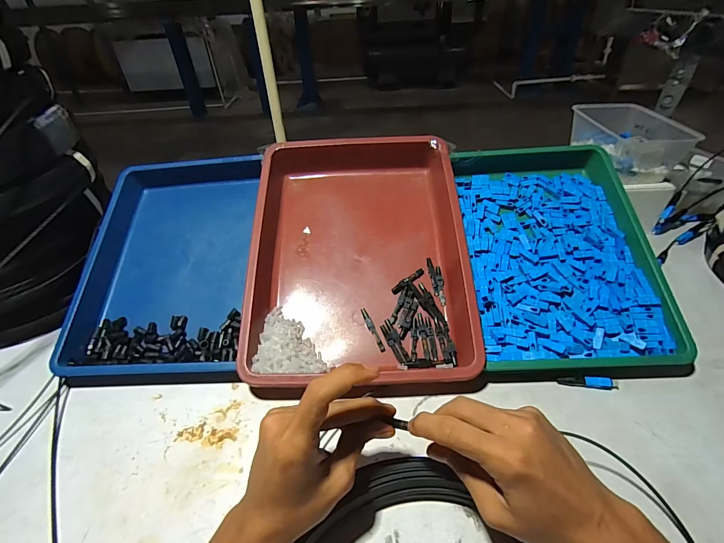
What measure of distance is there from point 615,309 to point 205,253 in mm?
529

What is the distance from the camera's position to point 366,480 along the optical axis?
0.966 ft

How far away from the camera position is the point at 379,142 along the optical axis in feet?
1.776

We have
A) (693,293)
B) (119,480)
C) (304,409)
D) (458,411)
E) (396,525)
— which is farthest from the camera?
(693,293)

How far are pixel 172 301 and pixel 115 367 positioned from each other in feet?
0.323

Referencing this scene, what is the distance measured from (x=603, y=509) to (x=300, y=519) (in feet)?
0.649

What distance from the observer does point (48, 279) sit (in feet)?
1.586

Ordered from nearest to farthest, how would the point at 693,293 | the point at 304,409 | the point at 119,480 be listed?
the point at 304,409 < the point at 119,480 < the point at 693,293

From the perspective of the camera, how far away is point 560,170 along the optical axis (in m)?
0.538

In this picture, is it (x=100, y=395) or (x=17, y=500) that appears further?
(x=100, y=395)

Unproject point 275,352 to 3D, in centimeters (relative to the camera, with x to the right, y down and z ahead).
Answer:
(-9.9, 9.3, 41.1)

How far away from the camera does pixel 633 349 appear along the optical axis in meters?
0.400

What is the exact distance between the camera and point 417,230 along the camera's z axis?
512 mm

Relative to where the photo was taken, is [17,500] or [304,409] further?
[17,500]

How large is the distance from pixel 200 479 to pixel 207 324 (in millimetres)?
182

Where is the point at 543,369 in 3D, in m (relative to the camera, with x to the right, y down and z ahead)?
(0.200, 0.108, 0.396)

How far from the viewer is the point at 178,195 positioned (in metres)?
0.553

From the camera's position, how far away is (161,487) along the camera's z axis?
0.334m

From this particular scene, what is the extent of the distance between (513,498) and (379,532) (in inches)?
5.11

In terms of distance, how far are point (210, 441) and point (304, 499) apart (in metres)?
0.175

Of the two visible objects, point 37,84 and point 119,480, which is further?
point 37,84

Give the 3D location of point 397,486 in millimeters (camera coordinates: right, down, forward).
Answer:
(30, 180, 300)

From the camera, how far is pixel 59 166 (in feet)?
1.497
